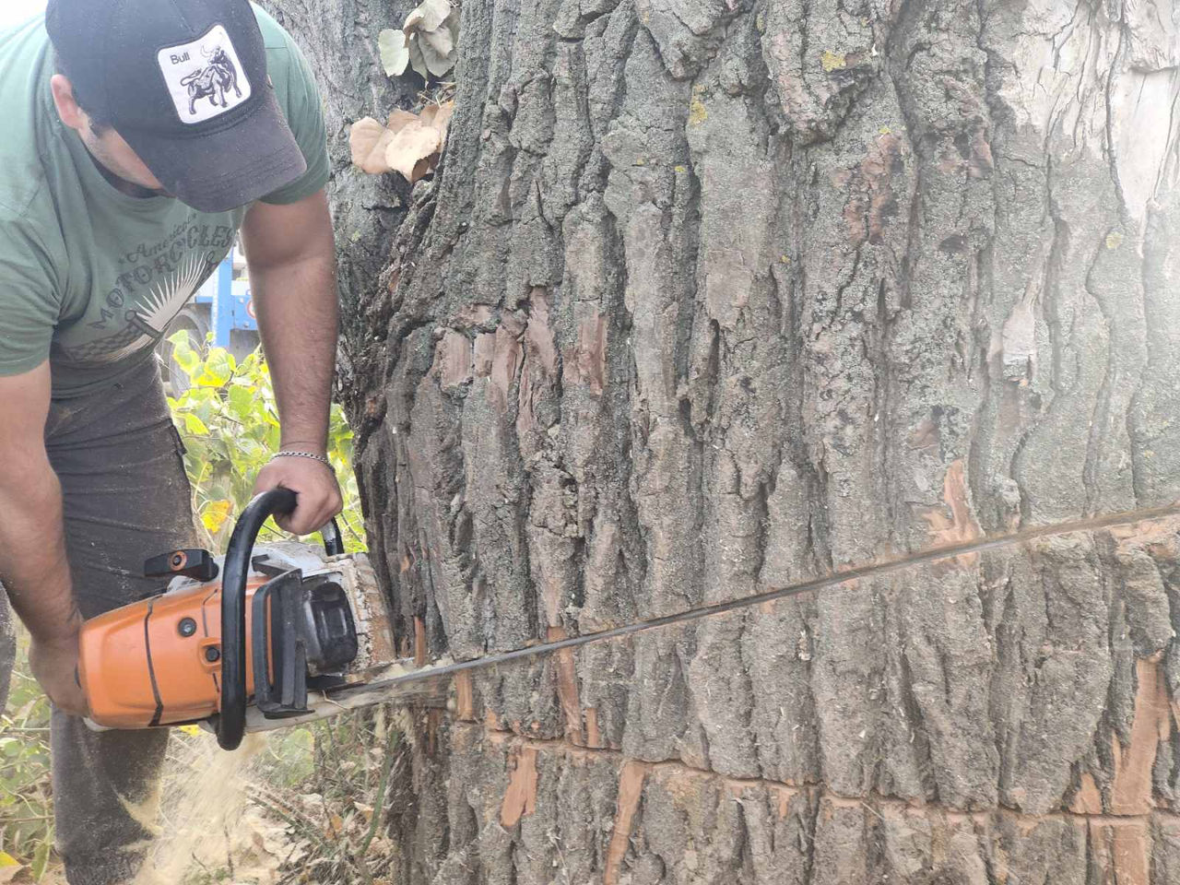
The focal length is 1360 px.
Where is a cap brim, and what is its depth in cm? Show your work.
Pixel: (224, 159)
Edges: (148, 167), (302, 152)
Apparent span = √((302 - 148)² + (167 - 152)²) = 155 px
Actual span ≈ 18.4 cm
Depth = focal length × actual span / apparent span = 1360 × 18.4 / 155 = 161.4 cm
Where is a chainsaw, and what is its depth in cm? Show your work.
Pixel: (239, 635)
Edges: (80, 682), (383, 593)
Apparent span = √((383 - 80)² + (682 - 593)²) = 316 px
Actual span ≈ 38.8 cm
Depth = focal length × actual span / apparent span = 1360 × 38.8 / 316 = 167.0 cm
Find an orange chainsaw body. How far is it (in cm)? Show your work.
Pixel: (159, 657)
Edges: (88, 700), (266, 580)
Apparent span = √((266 - 88)² + (700 - 580)²) = 215 px
Actual span ≈ 26.5 cm
Depth = focal length × actual span / apparent span = 1360 × 26.5 / 215 = 167.6 cm
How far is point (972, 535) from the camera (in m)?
1.390
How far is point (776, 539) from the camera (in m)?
1.462
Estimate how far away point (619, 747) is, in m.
1.571
